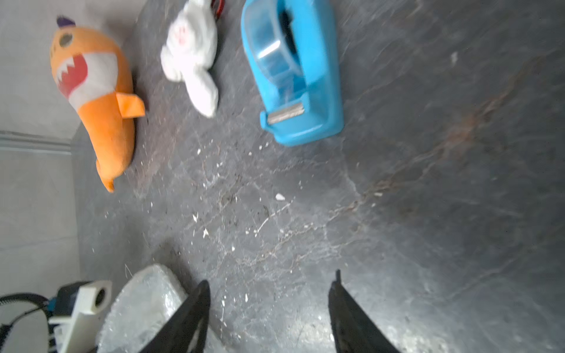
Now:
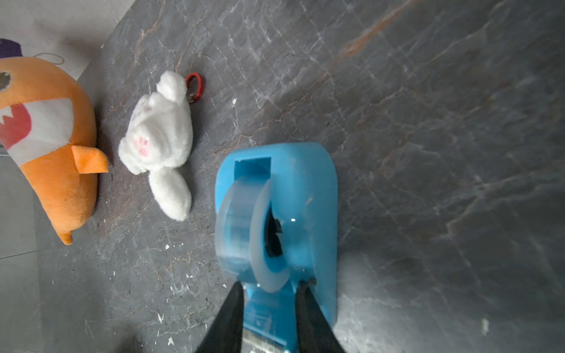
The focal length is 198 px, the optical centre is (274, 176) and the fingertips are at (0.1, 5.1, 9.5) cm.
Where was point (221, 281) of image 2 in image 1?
[247, 150]
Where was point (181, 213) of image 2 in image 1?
[211, 105]
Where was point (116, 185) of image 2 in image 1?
[152, 126]
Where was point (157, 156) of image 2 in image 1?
[192, 43]
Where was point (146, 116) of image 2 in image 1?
[184, 14]
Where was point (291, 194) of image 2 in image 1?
out of view
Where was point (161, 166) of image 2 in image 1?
[195, 63]
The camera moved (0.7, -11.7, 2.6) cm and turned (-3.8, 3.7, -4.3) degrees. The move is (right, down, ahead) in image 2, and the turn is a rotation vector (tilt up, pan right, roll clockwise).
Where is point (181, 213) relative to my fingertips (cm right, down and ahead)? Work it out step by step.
Same point in image 1: (211, 105)
Lens distortion: small
Without the rotation = (211, 105) rotated by (3.8, -3.7, 4.3) degrees = (201, 83)
Disparity in y = 83 - 213 = -130 px
Pixels from centre = 83 - 176 = -93 px
Depth = (focal length × move down - pixels from centre × move ahead) / disparity = (198 × (-11.7) - (-93) × 2.6) / (-130) = (-2316.6 - (-241.8)) / (-130) = -2074.8 / (-130) = 16.0 cm
Right of the camera ≈ -7.5 cm
Down from the camera ≈ 2.8 cm
From the fingertips = (right, down, depth) - fingertips = (-7.5, 2.8, 16.0) - (0.1, 5.1, 9.5) = (-7.6, -2.3, 6.5) cm
Between the fingers? no
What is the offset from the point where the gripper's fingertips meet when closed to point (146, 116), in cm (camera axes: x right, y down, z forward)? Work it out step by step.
Same point in image 1: (184, 14)
Lens distortion: small, but non-square pixels can throw off triangulation
Depth by eye ≈ 14.6 cm
Right of the camera ≈ -9.4 cm
Down from the camera ≈ -4.1 cm
From the fingertips = (right, down, depth) - fingertips = (-9.4, -4.1, 14.6) - (0.1, 5.1, 9.5) = (-9.5, -9.2, 5.1) cm
Between the fingers? no
